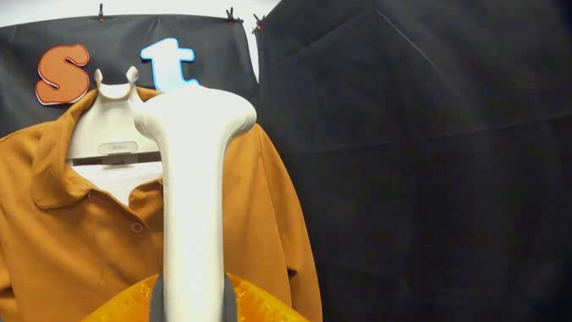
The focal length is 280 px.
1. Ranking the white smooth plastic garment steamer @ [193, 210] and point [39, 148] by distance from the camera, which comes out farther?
Point [39, 148] lies farther out.
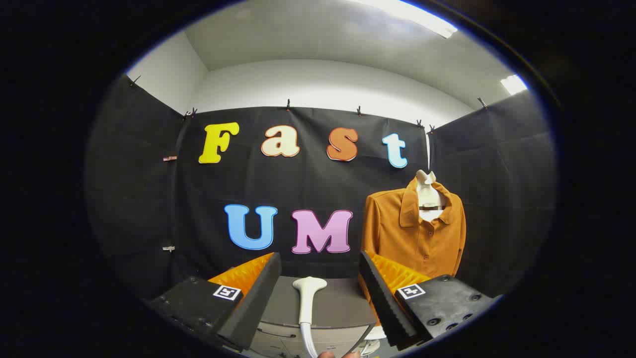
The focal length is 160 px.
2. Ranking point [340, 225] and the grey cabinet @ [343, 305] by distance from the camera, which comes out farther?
Point [340, 225] lies farther out.
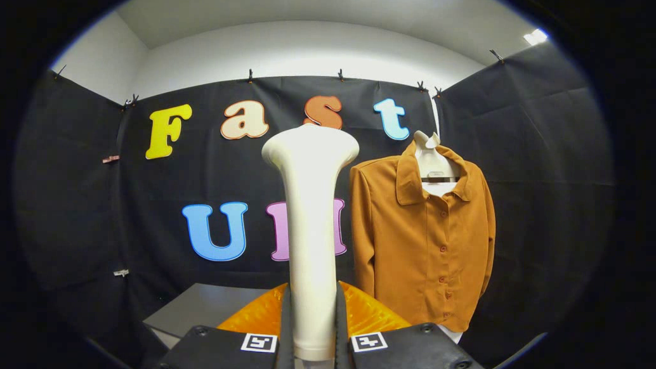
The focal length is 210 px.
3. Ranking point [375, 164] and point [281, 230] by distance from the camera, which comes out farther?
Point [281, 230] lies farther out.
